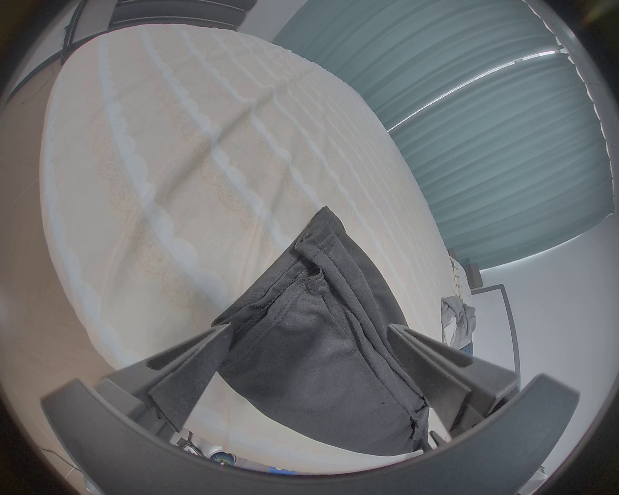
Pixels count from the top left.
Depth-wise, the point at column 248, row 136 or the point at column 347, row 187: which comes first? The point at column 248, row 136.
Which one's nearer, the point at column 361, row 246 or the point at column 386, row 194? The point at column 361, row 246.
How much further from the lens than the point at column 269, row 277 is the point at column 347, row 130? 0.239 m.
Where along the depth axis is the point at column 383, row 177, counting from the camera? 0.431 m.
